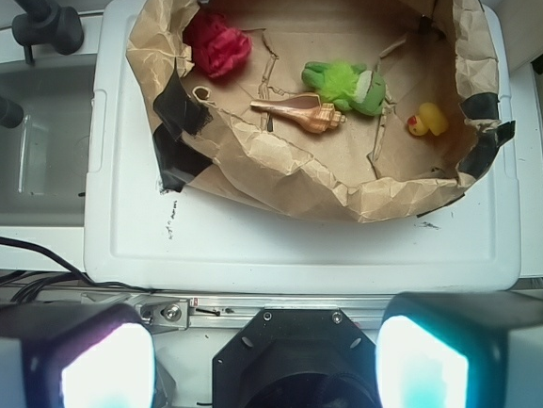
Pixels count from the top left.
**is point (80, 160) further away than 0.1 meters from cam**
Yep

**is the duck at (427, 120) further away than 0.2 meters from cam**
Yep

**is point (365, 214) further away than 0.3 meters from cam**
Nope

